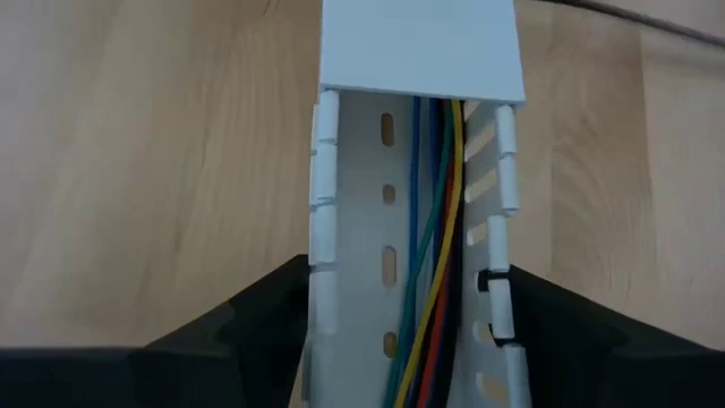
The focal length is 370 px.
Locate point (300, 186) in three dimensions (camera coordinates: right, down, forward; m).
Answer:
(-0.024, -0.008, 0.135)

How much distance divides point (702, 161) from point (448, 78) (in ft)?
0.50

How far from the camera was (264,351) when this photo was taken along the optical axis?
6.8 centimetres

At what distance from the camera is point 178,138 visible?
0.13m

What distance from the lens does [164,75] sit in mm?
139

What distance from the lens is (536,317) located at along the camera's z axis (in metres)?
0.08

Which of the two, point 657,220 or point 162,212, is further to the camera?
point 657,220

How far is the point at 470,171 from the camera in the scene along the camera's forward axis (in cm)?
10.6

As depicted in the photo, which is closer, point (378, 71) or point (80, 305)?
point (378, 71)

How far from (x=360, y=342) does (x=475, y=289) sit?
0.125 feet

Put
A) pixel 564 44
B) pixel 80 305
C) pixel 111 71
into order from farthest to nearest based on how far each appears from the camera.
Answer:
1. pixel 564 44
2. pixel 111 71
3. pixel 80 305

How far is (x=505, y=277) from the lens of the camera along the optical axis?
9.1 centimetres

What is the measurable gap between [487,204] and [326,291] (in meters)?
0.05

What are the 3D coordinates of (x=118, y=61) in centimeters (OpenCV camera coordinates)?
(-9.3, -5.5, 13.7)

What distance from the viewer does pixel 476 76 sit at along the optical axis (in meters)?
0.09

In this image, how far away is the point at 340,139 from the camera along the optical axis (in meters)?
0.12

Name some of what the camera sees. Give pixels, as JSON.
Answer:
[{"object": "cables", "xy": [436, 244]}]

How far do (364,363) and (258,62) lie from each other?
0.12 metres
